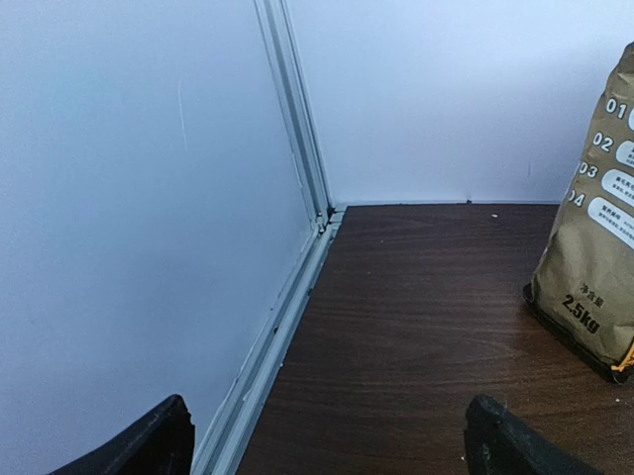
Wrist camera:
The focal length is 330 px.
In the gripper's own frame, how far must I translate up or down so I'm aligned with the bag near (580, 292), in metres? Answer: 0.023 metres down.
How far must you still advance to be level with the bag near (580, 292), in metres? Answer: Roughly 0.102 metres.
